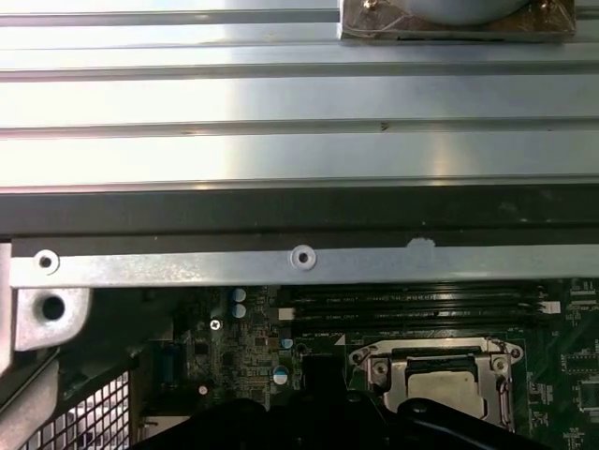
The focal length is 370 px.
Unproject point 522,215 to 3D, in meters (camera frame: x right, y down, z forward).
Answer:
(0.044, -0.003, 0.071)

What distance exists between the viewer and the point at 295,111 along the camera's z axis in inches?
9.97

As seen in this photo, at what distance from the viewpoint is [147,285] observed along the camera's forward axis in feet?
0.23

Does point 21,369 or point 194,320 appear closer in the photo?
point 21,369

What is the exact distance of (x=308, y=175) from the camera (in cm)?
25.2

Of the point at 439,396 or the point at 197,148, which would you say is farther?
the point at 197,148

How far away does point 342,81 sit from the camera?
25.5 centimetres

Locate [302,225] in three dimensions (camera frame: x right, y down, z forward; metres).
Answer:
(0.001, -0.001, 0.072)

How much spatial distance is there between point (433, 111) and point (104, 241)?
240 millimetres

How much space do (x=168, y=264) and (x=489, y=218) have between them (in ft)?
0.21

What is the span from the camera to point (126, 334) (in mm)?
130

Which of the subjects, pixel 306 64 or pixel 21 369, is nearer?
pixel 21 369

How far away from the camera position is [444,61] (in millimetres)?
256

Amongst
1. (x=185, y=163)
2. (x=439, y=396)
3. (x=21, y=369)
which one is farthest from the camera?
(x=185, y=163)

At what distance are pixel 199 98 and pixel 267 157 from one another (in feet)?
0.20

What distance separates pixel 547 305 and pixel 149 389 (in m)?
0.22

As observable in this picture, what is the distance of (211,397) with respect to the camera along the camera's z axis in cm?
21.2

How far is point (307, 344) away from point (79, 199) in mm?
170

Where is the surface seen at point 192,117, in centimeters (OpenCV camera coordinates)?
(-7.1, -7.5, 25.1)

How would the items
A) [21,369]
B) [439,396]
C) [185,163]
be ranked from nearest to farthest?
[21,369], [439,396], [185,163]

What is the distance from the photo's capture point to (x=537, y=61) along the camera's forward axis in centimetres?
25.7

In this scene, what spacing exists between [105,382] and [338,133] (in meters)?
0.20

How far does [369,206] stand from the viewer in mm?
72
